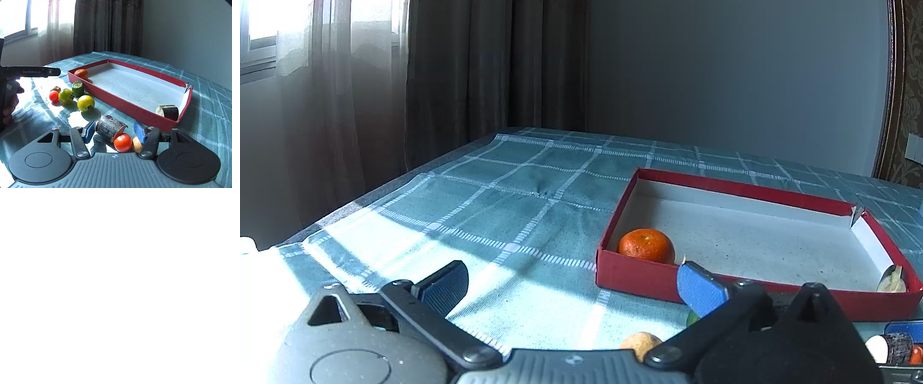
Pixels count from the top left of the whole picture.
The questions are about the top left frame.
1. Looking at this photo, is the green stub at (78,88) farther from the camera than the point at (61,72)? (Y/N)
N
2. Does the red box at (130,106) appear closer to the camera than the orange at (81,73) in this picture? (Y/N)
Y
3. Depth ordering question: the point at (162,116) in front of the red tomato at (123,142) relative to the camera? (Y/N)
N
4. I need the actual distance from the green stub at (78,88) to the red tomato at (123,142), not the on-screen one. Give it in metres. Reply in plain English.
A straight line from the green stub at (78,88) to the red tomato at (123,142) would be 0.168 m long.
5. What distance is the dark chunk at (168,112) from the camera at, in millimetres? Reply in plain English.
Seen from the camera, the dark chunk at (168,112) lies at a depth of 165 mm.
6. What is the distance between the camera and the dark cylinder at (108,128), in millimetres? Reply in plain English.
The range from the camera to the dark cylinder at (108,128) is 141 mm.
